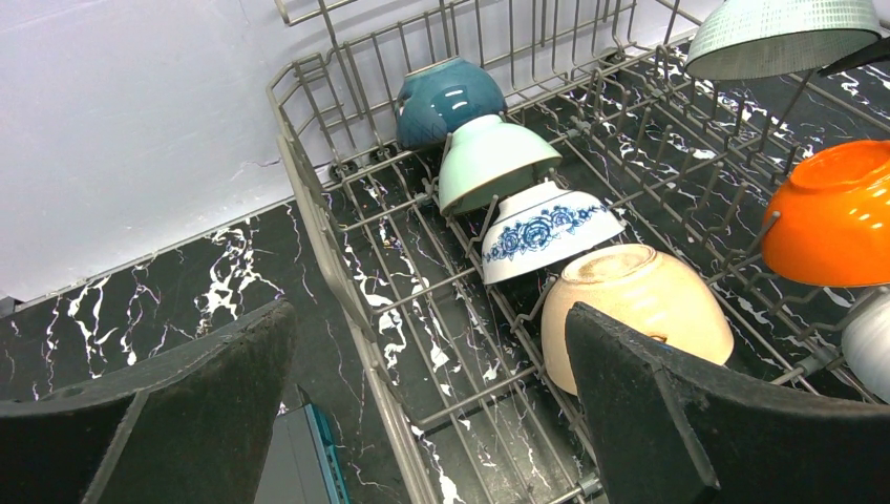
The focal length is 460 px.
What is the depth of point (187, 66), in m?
0.41
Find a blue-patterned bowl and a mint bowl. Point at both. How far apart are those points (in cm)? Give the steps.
Blue-patterned bowl: pixel (547, 225), depth ~ 32.0 cm
Mint bowl: pixel (491, 158), depth ~ 37.2 cm
Difference in the image plane ~ 6.7 cm
Depth difference = 37.2 - 32.0 = 5.2 cm
Distance = sqrt(difference in the image plane**2 + depth difference**2) = sqrt(6.7**2 + 5.2**2) = 8.5 cm
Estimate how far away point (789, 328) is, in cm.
37.3
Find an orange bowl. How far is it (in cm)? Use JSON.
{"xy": [834, 215], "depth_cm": 27.7}
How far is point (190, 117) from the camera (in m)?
0.44
